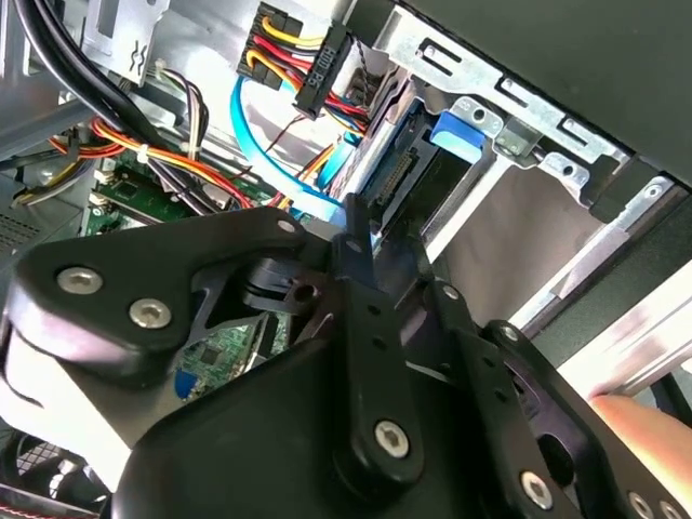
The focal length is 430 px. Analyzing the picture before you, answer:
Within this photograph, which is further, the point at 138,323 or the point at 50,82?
the point at 50,82

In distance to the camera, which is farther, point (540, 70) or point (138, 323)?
point (540, 70)

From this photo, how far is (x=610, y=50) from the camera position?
0.347ft

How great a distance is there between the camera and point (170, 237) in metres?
0.088

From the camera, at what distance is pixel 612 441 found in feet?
0.298

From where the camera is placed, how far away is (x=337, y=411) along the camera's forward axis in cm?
7.1

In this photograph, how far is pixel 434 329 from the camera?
0.111 metres

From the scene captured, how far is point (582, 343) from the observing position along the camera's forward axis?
0.521 ft

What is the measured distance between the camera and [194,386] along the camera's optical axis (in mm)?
436

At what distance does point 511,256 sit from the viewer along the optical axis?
22.8cm

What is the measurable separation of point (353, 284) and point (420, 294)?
0.122ft

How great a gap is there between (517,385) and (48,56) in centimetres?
20.2

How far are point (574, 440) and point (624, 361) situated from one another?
1.215 ft

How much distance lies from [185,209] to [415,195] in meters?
0.208

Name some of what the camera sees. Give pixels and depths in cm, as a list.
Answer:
- disk (406, 174): 15.2 cm

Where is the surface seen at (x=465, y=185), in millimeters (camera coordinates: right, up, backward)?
(43, 25, -151)

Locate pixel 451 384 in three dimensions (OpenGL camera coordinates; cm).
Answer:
(2.3, -2.7, -9.2)

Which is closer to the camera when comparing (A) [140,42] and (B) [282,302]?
(B) [282,302]
